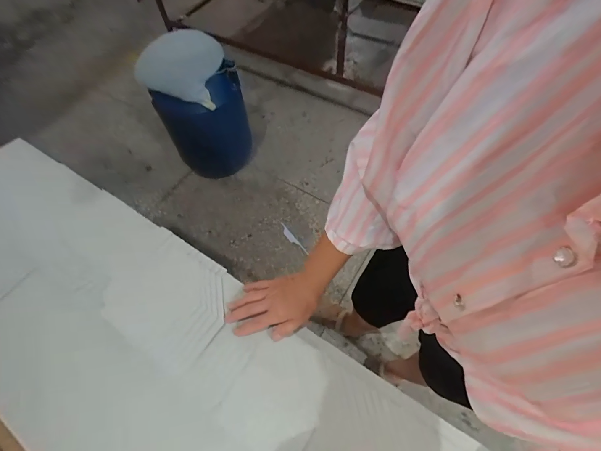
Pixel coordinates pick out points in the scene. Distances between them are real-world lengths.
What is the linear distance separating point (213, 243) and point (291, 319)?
97.2 centimetres

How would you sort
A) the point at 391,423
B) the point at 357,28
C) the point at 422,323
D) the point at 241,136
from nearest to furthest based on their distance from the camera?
1. the point at 422,323
2. the point at 391,423
3. the point at 241,136
4. the point at 357,28

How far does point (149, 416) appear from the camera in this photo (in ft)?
1.537

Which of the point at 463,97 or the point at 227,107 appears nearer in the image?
the point at 463,97

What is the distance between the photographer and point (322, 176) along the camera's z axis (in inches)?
62.37

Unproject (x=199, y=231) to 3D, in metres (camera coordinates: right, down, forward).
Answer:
(-0.470, 0.027, 1.483)

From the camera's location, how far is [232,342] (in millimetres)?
513

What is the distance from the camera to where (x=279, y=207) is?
1.502m

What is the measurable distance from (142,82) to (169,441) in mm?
1468

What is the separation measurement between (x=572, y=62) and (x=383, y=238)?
1.010 ft

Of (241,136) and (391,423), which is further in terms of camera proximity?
(241,136)

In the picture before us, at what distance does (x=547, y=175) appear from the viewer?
0.182 metres

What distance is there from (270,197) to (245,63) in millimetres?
923

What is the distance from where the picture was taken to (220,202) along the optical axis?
152.1 cm

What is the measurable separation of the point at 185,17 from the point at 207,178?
1128 mm

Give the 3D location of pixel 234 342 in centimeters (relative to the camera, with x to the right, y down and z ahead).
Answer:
(-10.6, 18.8, 51.3)

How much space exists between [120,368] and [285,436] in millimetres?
264

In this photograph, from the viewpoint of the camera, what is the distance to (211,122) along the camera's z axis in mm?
1329

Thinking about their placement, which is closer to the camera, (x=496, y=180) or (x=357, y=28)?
(x=496, y=180)

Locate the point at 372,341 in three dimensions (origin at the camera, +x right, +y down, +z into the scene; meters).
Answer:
(0.267, 0.428, 1.171)

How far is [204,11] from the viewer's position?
205.1 cm

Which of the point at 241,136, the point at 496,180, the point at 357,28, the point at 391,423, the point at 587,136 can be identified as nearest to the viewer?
the point at 587,136

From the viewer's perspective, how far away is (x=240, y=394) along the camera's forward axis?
488 millimetres
